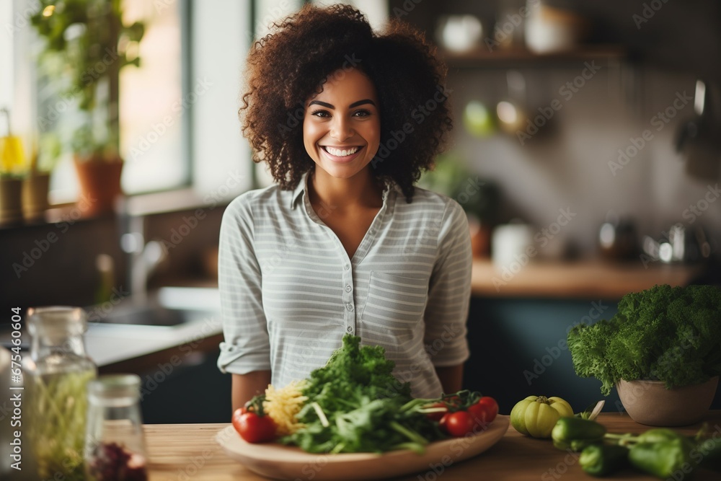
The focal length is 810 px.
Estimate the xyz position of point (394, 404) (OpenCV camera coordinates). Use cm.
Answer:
(5, 25, 124)

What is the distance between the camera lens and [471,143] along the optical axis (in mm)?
4340

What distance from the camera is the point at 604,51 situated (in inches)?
152

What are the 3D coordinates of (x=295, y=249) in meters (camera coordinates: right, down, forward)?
(-0.13, 0.02, 1.66)

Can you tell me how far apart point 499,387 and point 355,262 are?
1903mm

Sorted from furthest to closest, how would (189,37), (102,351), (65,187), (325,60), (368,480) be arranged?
1. (189,37)
2. (65,187)
3. (102,351)
4. (325,60)
5. (368,480)

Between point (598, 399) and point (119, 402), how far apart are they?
8.52 ft

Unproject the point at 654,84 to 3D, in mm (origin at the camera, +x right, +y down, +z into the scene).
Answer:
(1464, -780, 4031)

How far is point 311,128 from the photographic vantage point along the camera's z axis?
5.30 feet

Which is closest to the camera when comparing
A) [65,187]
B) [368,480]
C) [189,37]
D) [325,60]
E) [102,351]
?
[368,480]

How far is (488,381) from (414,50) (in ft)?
6.44

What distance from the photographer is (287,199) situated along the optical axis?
1.74m

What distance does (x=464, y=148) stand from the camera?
4.35 metres

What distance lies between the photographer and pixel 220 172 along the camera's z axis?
3.88 meters

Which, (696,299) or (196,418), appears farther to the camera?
(196,418)

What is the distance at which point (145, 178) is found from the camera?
350 centimetres

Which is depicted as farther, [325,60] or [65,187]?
[65,187]

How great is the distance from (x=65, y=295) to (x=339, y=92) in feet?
4.92

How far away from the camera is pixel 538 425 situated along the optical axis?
1.39 m

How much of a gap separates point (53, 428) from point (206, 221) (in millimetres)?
2605

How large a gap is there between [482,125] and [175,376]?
7.67 feet

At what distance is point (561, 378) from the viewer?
3.28 m

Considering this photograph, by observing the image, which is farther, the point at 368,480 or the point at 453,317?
the point at 453,317
